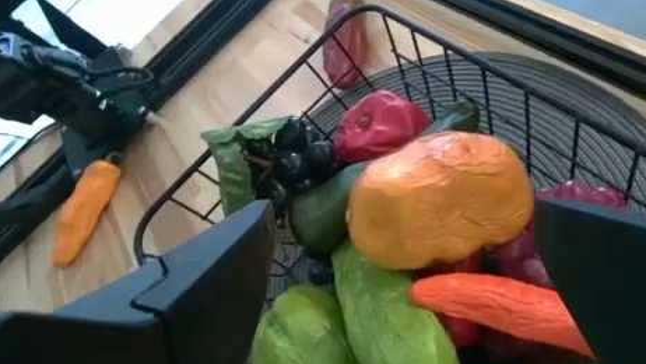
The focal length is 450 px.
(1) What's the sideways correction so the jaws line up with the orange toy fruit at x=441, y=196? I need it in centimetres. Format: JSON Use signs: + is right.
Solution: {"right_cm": 2.4}
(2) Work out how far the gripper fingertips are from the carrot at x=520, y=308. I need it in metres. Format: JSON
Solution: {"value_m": 0.113}
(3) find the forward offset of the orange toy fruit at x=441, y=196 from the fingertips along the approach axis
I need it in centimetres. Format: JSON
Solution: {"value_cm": 8.3}
